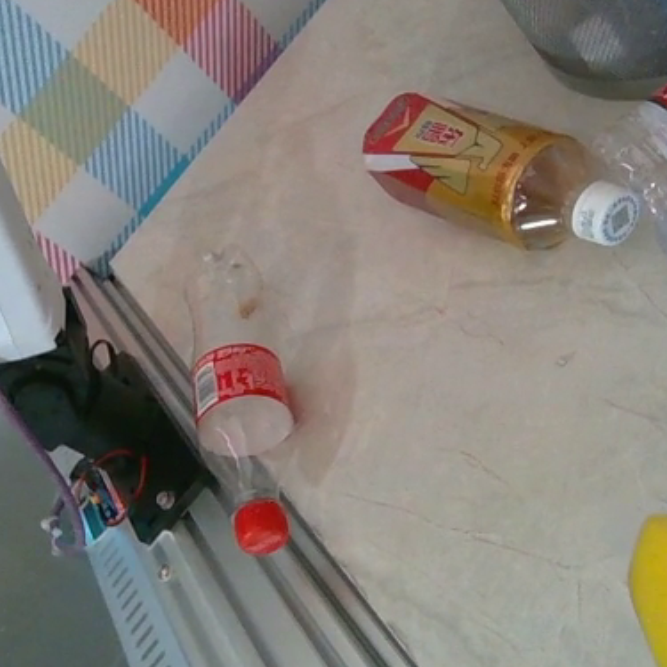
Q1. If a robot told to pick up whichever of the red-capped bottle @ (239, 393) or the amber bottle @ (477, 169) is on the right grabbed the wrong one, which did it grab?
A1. The red-capped bottle.

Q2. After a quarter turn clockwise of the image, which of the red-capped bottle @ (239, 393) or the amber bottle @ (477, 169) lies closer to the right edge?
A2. The amber bottle.

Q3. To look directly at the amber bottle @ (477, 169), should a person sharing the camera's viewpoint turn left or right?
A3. Right.

